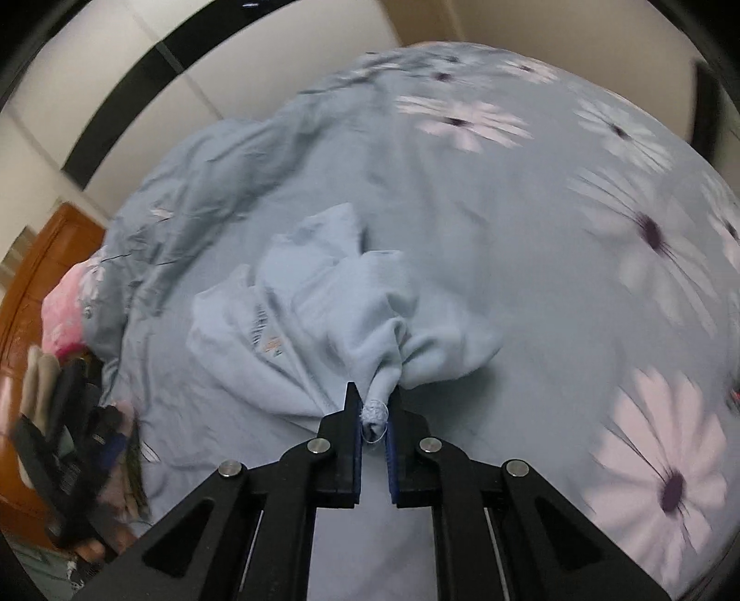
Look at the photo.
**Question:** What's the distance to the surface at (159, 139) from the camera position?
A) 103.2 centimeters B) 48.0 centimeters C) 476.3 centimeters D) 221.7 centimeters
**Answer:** A

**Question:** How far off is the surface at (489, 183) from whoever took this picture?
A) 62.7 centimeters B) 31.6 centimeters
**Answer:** B

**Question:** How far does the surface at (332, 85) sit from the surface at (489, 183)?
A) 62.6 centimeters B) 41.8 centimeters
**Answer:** A

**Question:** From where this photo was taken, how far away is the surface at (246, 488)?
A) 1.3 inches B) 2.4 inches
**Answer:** B

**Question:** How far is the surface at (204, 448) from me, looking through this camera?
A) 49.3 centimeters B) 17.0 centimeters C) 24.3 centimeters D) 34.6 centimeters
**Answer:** D

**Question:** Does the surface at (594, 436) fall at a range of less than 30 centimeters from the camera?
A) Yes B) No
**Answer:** A

